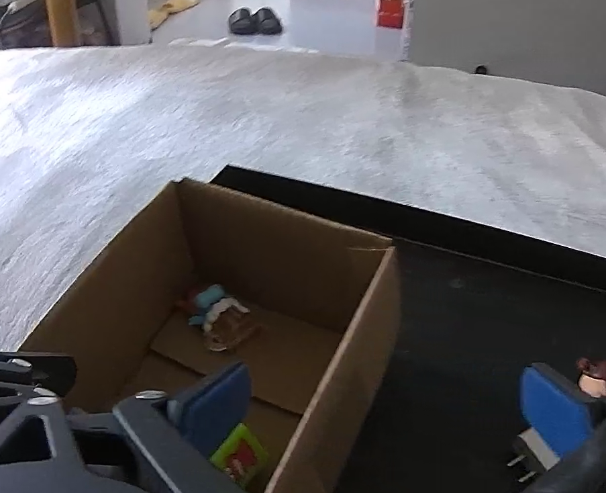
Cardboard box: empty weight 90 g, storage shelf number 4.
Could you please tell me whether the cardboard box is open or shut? Open
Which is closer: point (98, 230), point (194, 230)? point (194, 230)
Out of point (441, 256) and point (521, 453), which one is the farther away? point (441, 256)
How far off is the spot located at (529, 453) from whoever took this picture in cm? 24.7 centimeters
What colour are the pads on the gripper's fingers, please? Blue
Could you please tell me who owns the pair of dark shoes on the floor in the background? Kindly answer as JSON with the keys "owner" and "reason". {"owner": null, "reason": "The photo doesn't show who owns the shoes."}
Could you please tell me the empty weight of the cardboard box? 90 g
